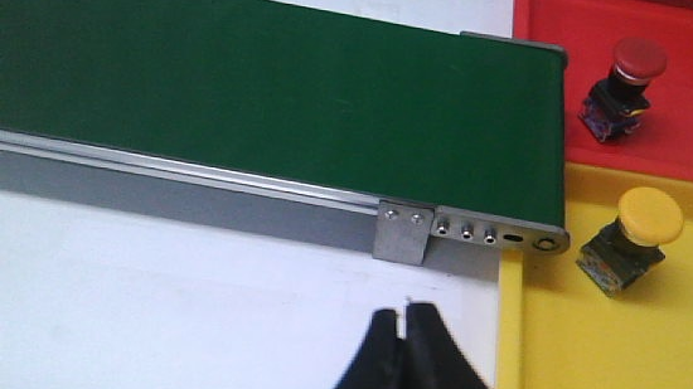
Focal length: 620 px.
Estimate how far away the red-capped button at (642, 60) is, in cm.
42.5
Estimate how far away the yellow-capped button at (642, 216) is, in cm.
35.4
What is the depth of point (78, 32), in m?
0.410
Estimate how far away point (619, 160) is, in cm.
44.1
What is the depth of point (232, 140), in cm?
37.4
